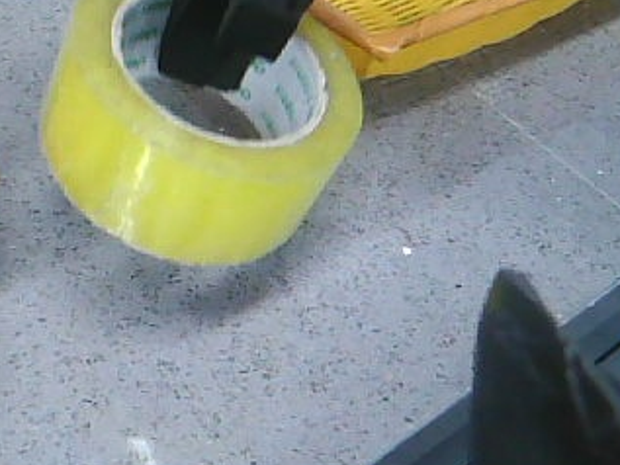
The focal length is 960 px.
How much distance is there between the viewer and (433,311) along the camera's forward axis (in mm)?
420

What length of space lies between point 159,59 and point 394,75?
0.191 meters

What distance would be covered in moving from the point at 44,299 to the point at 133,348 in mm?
44

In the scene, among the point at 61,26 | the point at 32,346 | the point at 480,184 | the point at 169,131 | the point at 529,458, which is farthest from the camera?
the point at 61,26

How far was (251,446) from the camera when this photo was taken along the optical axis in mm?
366

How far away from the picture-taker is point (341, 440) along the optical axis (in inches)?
14.72

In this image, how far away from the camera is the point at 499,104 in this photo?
513 mm

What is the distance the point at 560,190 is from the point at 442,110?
0.072 metres

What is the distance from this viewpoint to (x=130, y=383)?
0.375m

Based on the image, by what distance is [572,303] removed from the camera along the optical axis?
1.420ft

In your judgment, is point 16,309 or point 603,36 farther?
point 603,36

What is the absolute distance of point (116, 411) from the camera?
1.205 ft

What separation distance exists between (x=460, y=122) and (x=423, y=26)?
80 millimetres

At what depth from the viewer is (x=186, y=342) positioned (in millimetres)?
391

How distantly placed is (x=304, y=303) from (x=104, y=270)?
0.284 ft

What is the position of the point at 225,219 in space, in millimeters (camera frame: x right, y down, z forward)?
(-28, -4, 319)

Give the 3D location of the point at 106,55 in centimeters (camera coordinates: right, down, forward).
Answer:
(-6.6, -5.8, 30.6)

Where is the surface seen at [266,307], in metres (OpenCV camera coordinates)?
(-0.018, 0.032, 0.408)

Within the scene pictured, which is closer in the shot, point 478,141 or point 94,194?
point 94,194

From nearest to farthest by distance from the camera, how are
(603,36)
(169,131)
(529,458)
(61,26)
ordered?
(529,458) < (169,131) < (61,26) < (603,36)

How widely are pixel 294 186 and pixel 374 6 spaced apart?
0.252 meters

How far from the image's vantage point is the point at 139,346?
38.7cm

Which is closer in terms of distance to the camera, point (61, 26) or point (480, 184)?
point (480, 184)
